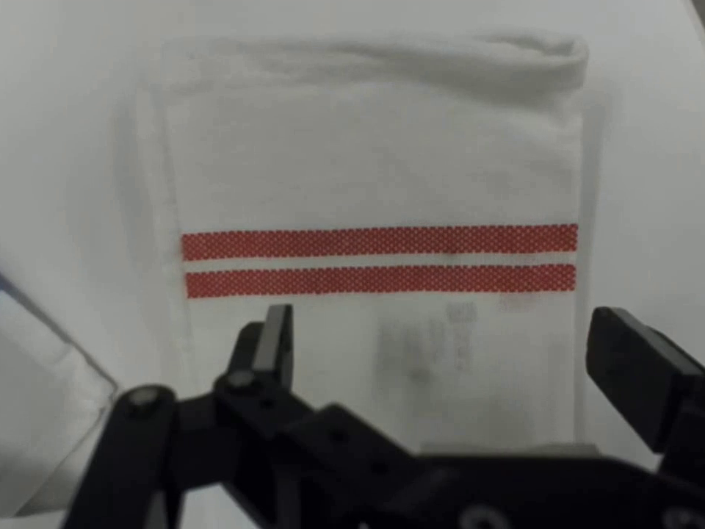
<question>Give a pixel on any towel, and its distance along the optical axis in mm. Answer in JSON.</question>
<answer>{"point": [376, 206], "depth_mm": 206}</answer>
